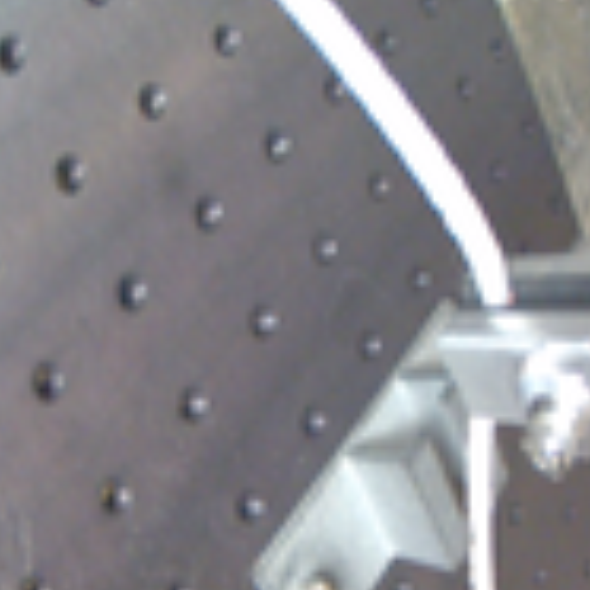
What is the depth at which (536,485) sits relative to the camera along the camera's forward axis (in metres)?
0.225

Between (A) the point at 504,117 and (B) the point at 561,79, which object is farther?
(B) the point at 561,79

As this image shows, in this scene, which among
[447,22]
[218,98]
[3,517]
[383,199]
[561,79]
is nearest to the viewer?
[3,517]

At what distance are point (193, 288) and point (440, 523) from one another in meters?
0.075

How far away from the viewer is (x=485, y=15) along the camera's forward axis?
0.226m

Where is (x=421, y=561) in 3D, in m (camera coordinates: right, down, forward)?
(0.035, 0.055, 0.174)

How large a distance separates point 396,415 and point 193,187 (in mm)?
75

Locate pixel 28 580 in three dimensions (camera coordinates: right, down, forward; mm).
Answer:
(-59, 46, 133)

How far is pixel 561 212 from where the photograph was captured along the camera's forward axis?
244 mm

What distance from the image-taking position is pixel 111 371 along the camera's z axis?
0.146 metres

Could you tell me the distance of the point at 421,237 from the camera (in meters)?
0.200

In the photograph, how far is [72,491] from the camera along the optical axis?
139mm

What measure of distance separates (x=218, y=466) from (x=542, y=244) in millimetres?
142

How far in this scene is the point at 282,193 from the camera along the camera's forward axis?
0.174m

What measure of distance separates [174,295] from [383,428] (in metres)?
0.067

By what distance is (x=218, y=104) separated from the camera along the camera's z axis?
0.542 ft

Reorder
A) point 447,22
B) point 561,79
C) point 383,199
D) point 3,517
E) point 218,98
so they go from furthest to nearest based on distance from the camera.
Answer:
point 561,79 > point 447,22 > point 383,199 > point 218,98 > point 3,517

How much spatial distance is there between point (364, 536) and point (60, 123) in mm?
113

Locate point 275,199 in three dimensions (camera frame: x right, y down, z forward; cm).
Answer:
(-0.5, -1.9, 17.3)

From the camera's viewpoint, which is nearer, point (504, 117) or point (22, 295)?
point (22, 295)

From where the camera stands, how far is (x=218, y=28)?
0.556 feet

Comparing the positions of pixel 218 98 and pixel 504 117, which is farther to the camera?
pixel 504 117

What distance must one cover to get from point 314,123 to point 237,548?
0.286 ft
